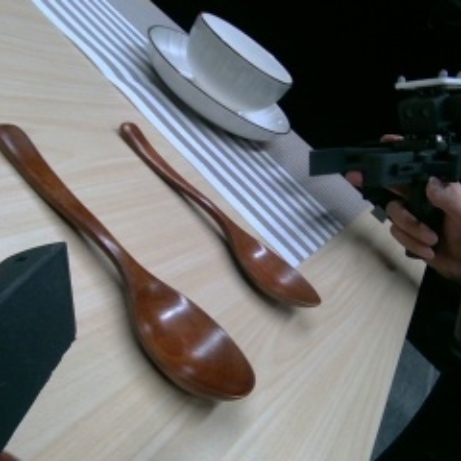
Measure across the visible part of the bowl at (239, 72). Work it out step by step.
True size ~ 10.4 cm
Opposite edges: (189, 37), (277, 99)
Size in pixels = sqrt((277 - 189)**2 + (99 - 37)**2) = 108 px
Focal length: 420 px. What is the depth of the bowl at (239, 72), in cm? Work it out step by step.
Depth = focal length * true size / size in pixels = 420 * 10.4 / 108 = 40.4 cm
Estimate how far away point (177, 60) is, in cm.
45.4
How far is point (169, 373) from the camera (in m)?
0.17
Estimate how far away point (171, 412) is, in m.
0.17
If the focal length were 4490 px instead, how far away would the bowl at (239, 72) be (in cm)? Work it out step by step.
Depth = focal length * true size / size in pixels = 4490 * 10.4 / 108 = 432.4 cm
